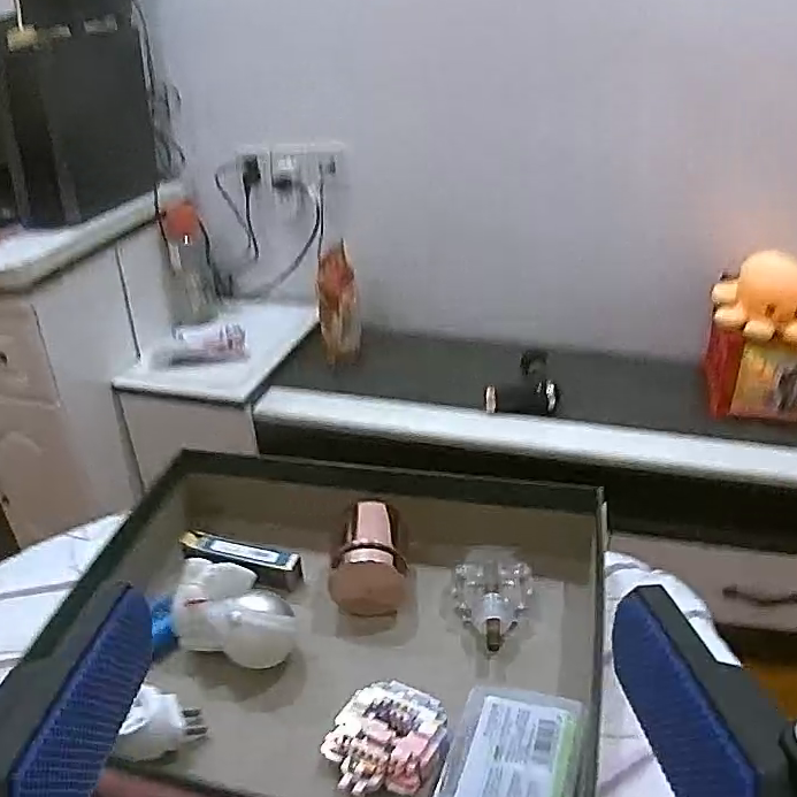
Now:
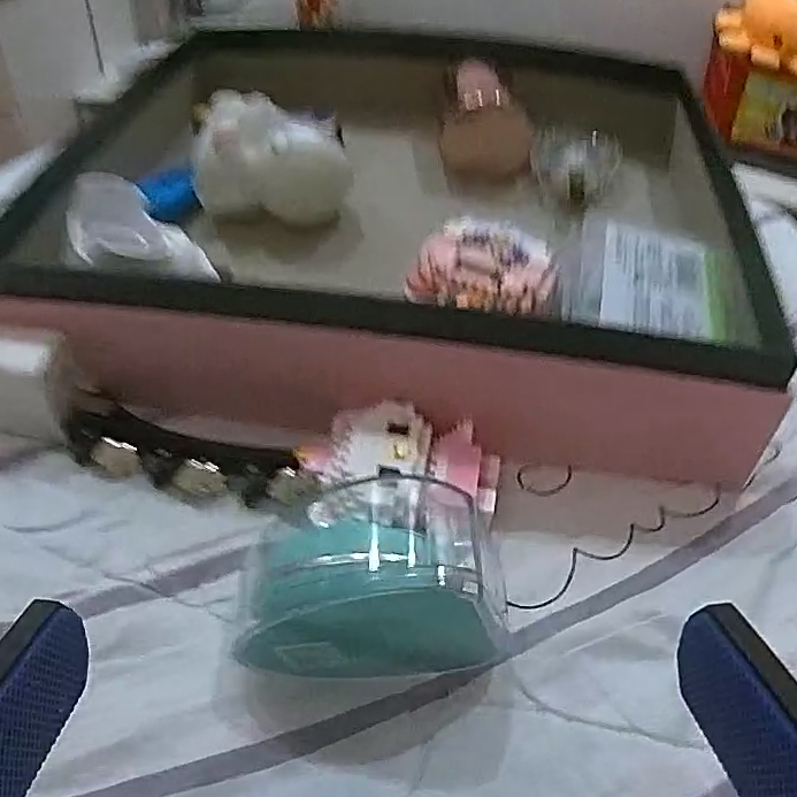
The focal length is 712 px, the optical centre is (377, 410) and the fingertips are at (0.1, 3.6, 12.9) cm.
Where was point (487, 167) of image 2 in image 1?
[414, 610]
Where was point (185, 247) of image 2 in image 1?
[159, 708]
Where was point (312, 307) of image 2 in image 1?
out of view
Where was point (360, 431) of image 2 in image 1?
out of view
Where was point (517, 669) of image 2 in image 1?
out of view
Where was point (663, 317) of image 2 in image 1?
[508, 795]
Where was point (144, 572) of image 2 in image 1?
out of view
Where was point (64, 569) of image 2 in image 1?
out of view
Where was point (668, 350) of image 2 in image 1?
out of view
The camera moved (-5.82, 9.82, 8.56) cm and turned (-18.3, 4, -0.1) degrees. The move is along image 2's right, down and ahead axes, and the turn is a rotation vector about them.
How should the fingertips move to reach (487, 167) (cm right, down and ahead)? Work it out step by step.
In image 1: (414, 610)
Lens distortion: too large to triangulate
Estimated depth ≈ 32.2 cm
Right of the camera ≈ 5.2 cm
Down from the camera ≈ -11.6 cm
From the fingertips = (right, down, depth) - fingertips = (5.2, -11.6, 32.2) - (0.1, 3.6, 12.9) = (5.1, -15.2, 19.3) cm
If I closed now, would that point be between the fingertips? no
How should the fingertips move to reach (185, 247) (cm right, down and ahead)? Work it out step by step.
In image 1: (159, 708)
Lens distortion: too large to triangulate
Estimated depth ≈ 24.3 cm
Right of the camera ≈ -6.8 cm
Down from the camera ≈ -5.8 cm
From the fingertips = (right, down, depth) - fingertips = (-6.8, -5.8, 24.3) - (0.1, 3.6, 12.9) = (-6.9, -9.4, 11.4) cm
If I closed now, would that point be between the fingertips? no
